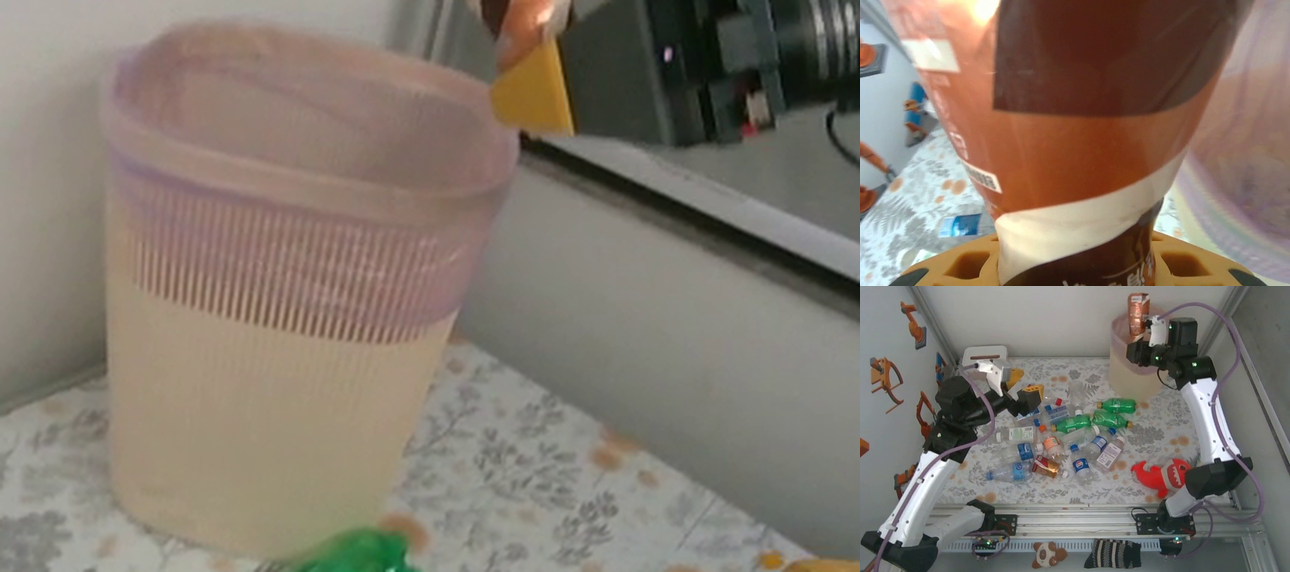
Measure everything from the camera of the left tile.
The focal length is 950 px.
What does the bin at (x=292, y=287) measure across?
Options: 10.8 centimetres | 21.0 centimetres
21.0 centimetres

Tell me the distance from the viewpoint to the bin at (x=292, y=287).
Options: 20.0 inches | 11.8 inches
20.0 inches

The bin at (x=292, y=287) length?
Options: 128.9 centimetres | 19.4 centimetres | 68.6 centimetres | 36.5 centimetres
36.5 centimetres

